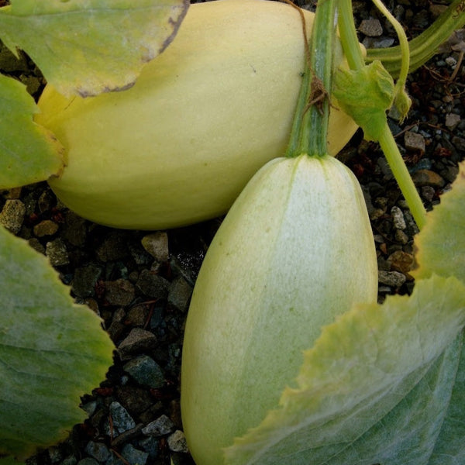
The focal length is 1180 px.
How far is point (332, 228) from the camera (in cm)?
66.4
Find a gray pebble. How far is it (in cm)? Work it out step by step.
Position in the image: (145, 371)
Edges: (129, 361), (163, 383)
Apparent size = √((163 - 129)² + (383 - 361)²) = 40 px
Real size ≈ 2.6 cm
Depth = focal length × real size / apparent size = 1180 × 2.6 / 40 = 76.7 cm
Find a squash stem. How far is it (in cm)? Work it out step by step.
Position in the image: (402, 177)
Edges: (383, 129), (423, 225)
Apparent size = √((423 - 383)² + (225 - 129)²) = 104 px
Real size ≈ 6.4 cm
Depth = focal length × real size / apparent size = 1180 × 6.4 / 104 = 72.6 cm
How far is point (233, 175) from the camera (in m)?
0.707
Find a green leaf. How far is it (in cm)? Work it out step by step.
Position in the image: (365, 96)
Edges: (357, 70), (378, 139)
Apparent size = √((378 - 357)² + (139 - 70)²) = 72 px
Real size ≈ 4.3 cm
Depth = focal length × real size / apparent size = 1180 × 4.3 / 72 = 70.5 cm
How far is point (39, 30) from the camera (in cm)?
65.5
